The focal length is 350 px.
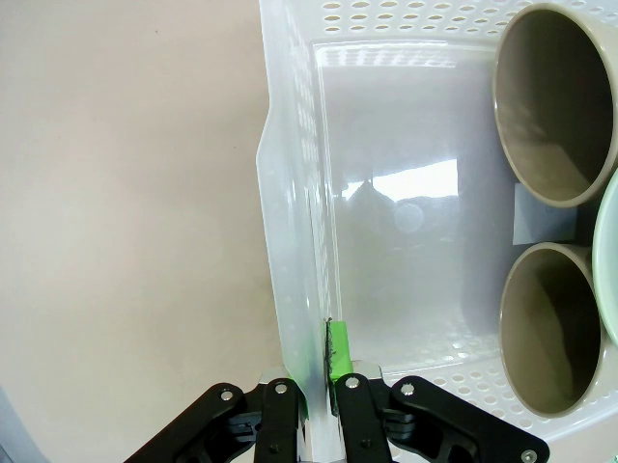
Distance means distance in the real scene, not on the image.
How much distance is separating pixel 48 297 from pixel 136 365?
0.274 feet

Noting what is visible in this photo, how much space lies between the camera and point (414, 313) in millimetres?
202

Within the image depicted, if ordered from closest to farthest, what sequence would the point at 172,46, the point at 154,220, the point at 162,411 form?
the point at 172,46 → the point at 154,220 → the point at 162,411

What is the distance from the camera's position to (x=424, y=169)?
0.181 meters

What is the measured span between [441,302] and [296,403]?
0.133m

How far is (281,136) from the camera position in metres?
0.100

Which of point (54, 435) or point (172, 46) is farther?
point (54, 435)

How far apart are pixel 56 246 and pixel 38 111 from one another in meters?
0.093

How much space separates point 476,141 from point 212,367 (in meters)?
0.216

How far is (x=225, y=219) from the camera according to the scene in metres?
0.193

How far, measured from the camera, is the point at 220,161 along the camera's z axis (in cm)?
18.5

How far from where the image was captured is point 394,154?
0.181m

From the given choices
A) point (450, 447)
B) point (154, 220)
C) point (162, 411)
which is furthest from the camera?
point (162, 411)

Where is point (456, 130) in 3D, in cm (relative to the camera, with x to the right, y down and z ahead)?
(8.6, -6.0, 17.5)

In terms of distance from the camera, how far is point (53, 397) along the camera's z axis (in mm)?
236

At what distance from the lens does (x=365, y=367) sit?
4.78 inches

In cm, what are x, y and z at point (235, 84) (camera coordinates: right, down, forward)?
(-3.6, -8.3, 17.3)

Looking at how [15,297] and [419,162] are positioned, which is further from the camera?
[15,297]

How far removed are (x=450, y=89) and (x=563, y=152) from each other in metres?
0.073

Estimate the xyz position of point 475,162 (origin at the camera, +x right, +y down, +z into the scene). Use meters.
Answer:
(0.098, -0.043, 0.178)

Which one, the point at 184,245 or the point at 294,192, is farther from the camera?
the point at 184,245

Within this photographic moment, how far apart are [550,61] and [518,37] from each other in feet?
0.068

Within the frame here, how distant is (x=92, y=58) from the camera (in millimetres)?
167
